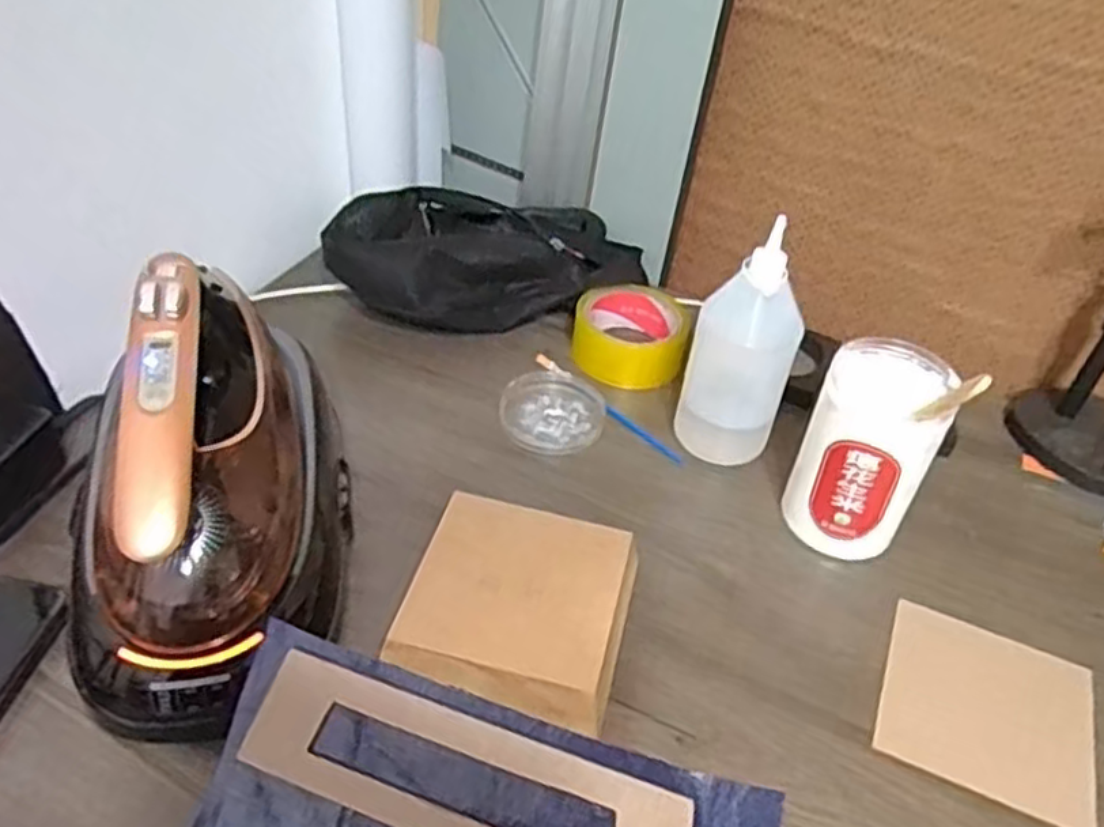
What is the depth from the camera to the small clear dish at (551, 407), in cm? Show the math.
Edges: (497, 412), (606, 412)
Physical span parallel to the image plane: about 8.9 cm
Apparent span = 606 - 497 = 109 px
Focal length: about 880 px
Depth = focal length * physical span / apparent span = 880 * 8.9 / 109 = 71.9 cm
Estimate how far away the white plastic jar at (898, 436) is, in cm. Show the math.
Edges: (924, 349), (802, 544)
Physical span parallel to the image plane: about 15.9 cm
Apparent span = sqrt((924 - 802)^2 + (544 - 349)^2) = 230 px
Depth = focal length * physical span / apparent span = 880 * 15.9 / 230 = 60.8 cm
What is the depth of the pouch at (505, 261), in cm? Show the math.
Edges: (321, 236), (647, 284)
Physical span parallel to the image plane: about 31.4 cm
Apparent span = sqrt((647 - 321)^2 + (284 - 236)^2) = 330 px
Depth = focal length * physical span / apparent span = 880 * 31.4 / 330 = 83.7 cm
